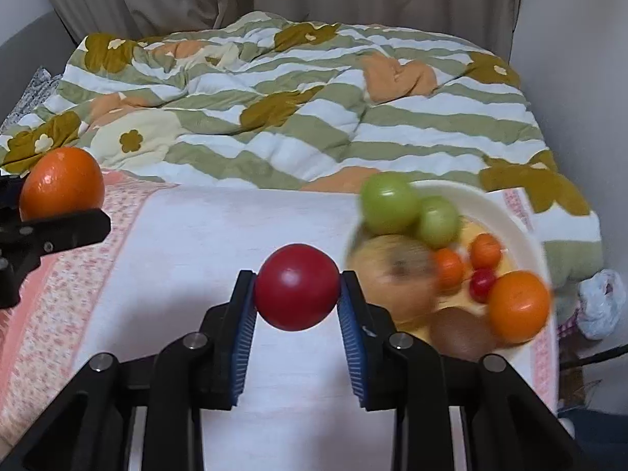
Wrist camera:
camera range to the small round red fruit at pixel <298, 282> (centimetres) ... 10.5
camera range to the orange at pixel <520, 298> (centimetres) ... 18.5
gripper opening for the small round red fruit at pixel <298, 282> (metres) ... 0.032
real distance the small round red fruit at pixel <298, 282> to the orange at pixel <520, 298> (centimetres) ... 19.3
